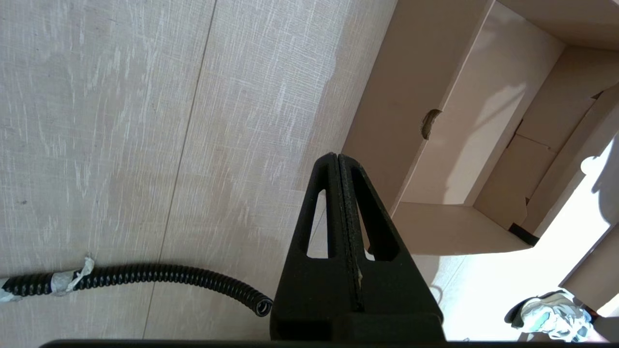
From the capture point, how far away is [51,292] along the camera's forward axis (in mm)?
305

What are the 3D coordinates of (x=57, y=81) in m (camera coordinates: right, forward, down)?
(-0.199, 0.245, -0.076)

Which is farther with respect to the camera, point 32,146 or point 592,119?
point 592,119

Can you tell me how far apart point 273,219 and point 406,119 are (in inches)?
7.84

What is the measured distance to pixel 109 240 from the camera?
1.056 feet

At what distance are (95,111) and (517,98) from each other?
0.527 meters

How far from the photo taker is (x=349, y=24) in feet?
1.028

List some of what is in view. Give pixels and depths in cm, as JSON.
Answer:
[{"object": "box", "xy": [464, 144], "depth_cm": 45.9}]

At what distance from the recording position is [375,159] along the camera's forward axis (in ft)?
1.073

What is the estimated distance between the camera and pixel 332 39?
0.314 meters

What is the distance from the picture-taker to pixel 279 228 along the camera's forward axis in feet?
1.322

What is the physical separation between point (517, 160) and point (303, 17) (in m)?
0.401

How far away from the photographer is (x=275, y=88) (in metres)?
0.315

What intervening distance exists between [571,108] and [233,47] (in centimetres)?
46.3

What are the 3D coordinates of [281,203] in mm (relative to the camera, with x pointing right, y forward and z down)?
(-35, 385, 31)

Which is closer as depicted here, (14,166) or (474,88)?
(14,166)

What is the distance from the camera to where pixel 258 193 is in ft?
1.198

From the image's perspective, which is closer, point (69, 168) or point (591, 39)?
point (69, 168)
